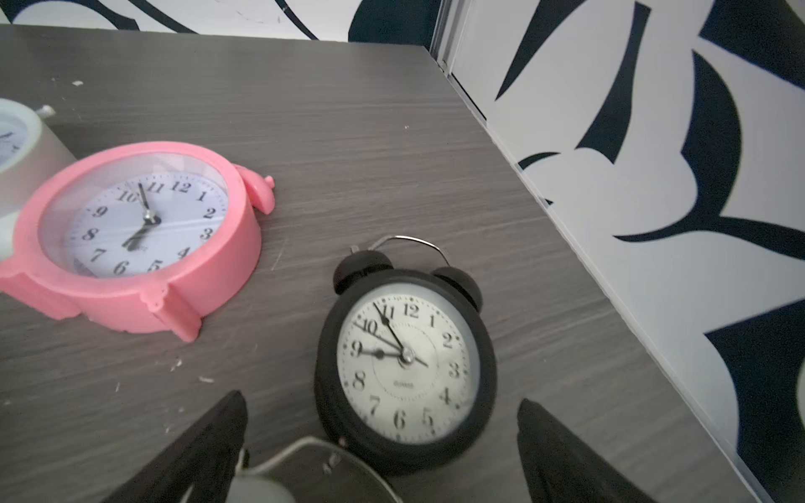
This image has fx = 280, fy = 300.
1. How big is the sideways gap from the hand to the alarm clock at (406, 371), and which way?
right 7 mm
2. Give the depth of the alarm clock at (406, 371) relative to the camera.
about 127 mm
